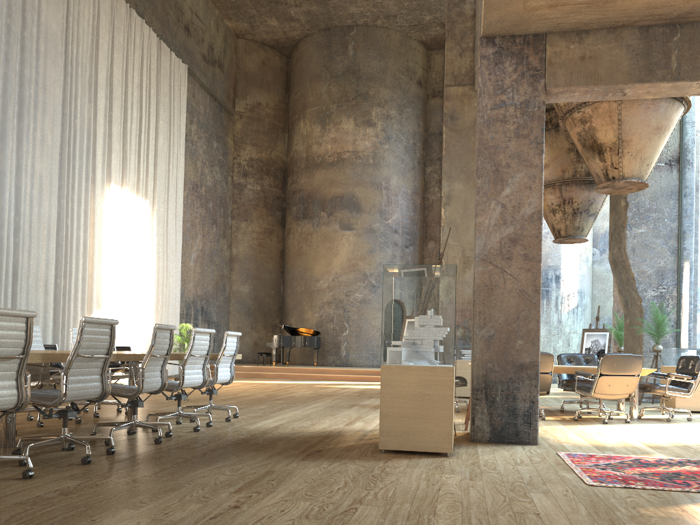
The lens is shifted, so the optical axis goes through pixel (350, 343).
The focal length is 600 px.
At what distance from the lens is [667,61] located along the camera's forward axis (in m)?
5.41

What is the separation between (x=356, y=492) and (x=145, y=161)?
13.3 m

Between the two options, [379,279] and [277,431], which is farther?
[379,279]

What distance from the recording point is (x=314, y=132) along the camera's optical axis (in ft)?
66.1

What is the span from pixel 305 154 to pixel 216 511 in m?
18.8

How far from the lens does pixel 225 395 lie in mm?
10643

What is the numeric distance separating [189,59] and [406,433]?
1607cm

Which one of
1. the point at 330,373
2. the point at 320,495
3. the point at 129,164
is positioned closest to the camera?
the point at 320,495

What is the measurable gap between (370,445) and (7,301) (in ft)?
26.5

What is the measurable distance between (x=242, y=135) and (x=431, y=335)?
13693 millimetres

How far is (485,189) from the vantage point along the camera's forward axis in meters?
5.70

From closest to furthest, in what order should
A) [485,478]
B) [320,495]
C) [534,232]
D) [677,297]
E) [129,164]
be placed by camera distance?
[320,495] < [485,478] < [534,232] < [677,297] < [129,164]

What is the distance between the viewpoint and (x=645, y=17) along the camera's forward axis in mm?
5325

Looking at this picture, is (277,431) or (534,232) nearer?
(534,232)

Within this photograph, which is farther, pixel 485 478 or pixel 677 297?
pixel 677 297

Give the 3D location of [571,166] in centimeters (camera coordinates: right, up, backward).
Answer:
(503, 403, -1365)

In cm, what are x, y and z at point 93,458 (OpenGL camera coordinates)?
(-187, -84, -438)

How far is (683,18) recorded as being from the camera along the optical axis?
5.32 m

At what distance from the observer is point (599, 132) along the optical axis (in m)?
9.57

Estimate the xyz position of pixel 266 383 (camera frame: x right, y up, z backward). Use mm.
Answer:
(-2082, -980, -14933)

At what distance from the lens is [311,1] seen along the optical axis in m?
18.5

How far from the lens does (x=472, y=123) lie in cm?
1259

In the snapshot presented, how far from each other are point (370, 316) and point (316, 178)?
4959 millimetres
